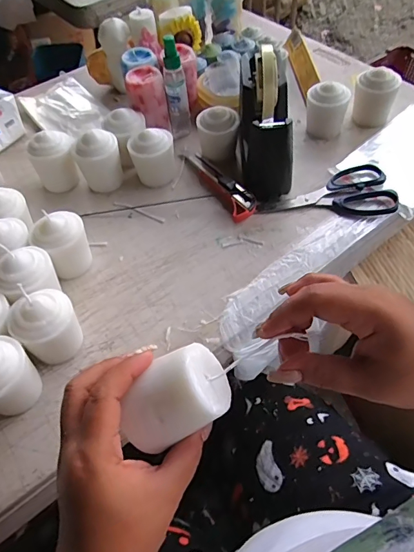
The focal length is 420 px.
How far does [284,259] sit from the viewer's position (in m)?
0.471

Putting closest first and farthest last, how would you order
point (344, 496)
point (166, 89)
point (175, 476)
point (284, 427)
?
point (175, 476) < point (344, 496) < point (284, 427) < point (166, 89)

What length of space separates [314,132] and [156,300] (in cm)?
34.5

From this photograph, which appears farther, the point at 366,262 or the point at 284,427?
the point at 366,262

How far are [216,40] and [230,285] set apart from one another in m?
0.491

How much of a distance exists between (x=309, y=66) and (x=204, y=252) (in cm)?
39.3

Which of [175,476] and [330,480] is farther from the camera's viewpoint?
[330,480]

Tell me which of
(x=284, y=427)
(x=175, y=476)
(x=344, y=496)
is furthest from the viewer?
(x=284, y=427)

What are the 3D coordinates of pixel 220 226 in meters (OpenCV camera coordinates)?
(0.017, -0.060, 0.510)

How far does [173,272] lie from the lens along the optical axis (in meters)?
0.473

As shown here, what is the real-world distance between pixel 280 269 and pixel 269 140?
14.5cm

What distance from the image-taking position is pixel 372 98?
567 mm

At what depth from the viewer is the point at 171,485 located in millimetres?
250

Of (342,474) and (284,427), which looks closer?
(342,474)

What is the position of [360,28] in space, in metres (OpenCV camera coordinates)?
(0.852, -1.376, 2.332)

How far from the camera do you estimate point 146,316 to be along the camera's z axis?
17.28 inches

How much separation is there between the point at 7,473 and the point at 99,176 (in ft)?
1.150

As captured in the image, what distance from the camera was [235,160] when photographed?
22.86 inches

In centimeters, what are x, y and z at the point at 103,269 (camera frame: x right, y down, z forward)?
(-11.9, -0.7, 48.2)

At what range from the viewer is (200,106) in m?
0.645

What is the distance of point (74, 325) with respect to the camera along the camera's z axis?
391mm

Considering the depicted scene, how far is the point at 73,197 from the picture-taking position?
56.2 centimetres

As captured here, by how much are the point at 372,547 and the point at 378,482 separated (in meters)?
0.209
